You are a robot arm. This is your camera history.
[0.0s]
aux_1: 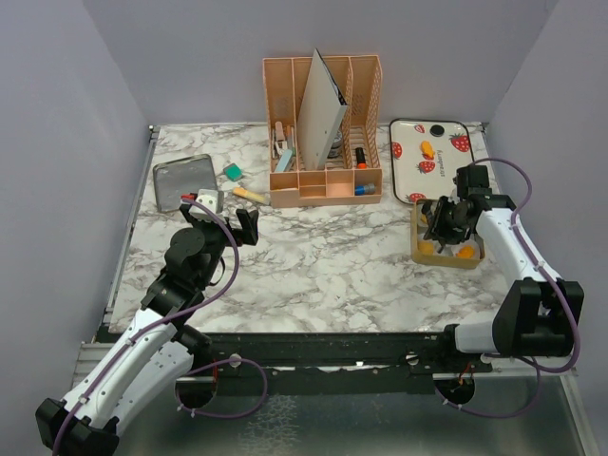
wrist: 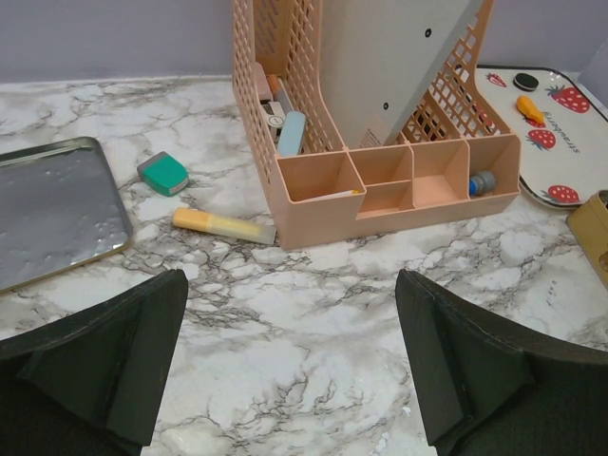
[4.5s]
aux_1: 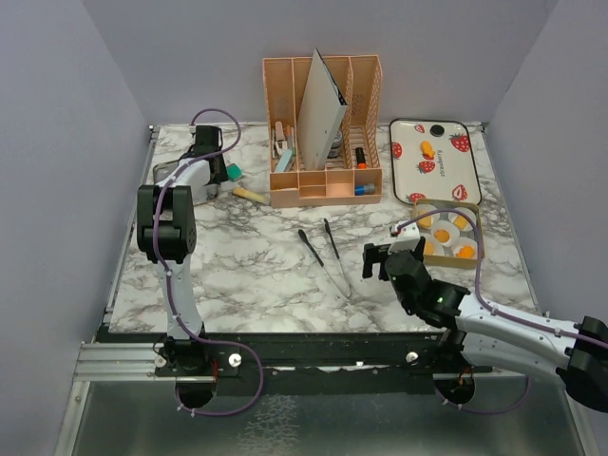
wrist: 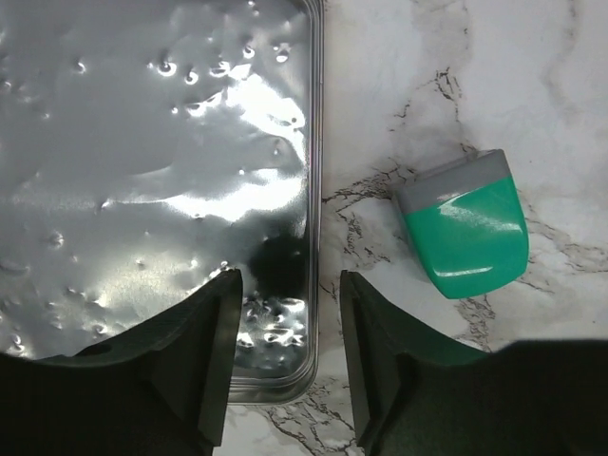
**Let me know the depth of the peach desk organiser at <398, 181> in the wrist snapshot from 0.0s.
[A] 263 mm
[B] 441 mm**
B

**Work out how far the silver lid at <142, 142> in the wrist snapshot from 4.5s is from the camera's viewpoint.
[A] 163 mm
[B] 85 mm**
A

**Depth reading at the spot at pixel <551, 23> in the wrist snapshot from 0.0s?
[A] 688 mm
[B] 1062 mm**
A

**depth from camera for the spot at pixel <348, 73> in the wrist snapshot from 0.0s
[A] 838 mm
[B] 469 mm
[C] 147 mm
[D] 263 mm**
B

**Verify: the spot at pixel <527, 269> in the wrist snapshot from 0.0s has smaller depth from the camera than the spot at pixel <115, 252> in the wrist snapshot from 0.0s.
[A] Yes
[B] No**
B

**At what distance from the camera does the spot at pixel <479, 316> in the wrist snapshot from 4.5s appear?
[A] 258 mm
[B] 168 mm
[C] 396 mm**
B

